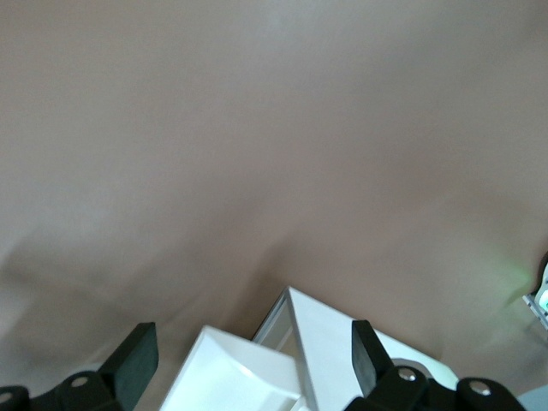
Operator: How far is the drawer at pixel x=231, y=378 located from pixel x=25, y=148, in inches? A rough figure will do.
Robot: About 16 in, straight-line.
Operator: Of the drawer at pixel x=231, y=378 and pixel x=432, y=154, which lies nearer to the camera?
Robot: The drawer at pixel x=231, y=378 is nearer.
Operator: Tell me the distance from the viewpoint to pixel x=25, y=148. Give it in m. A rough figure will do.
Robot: It's 0.44 m away.
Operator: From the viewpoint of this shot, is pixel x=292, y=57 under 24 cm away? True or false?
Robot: False
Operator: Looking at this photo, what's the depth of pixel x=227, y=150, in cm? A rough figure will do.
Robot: About 47 cm from the camera.
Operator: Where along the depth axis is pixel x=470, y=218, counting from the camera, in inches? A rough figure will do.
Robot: It's 21 in away.
